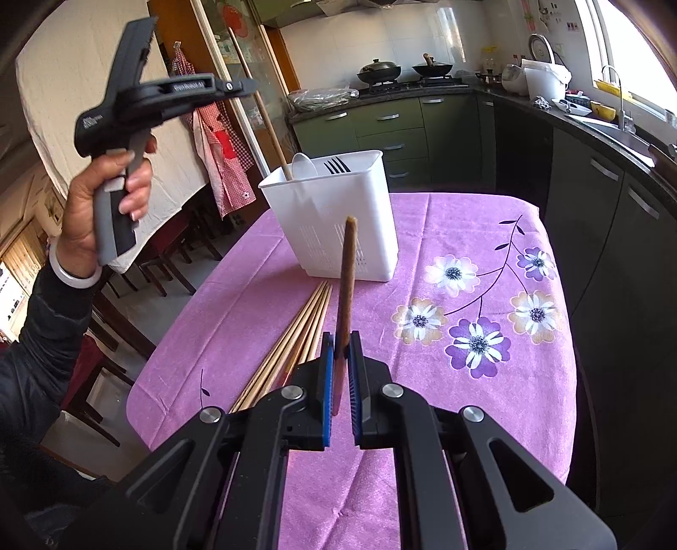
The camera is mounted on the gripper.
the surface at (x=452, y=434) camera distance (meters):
0.06
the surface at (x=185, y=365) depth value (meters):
0.33
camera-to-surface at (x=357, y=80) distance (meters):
1.66
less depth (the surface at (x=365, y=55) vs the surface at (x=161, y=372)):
surface at (x=161, y=372)
